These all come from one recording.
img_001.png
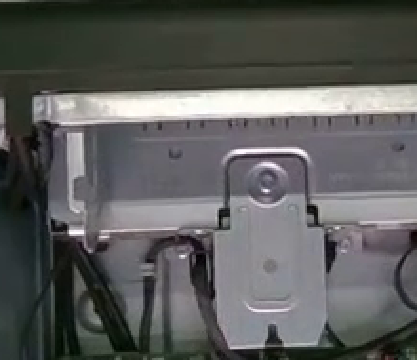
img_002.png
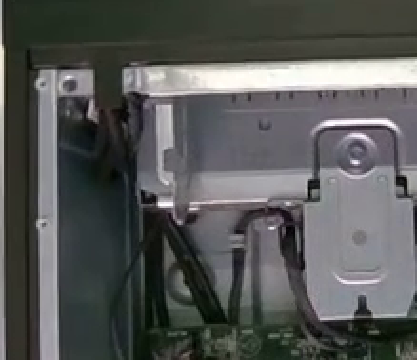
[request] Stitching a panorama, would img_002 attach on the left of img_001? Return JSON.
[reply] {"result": "yes"}
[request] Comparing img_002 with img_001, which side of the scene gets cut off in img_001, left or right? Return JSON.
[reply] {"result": "left"}
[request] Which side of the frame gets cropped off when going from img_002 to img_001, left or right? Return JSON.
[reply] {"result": "left"}
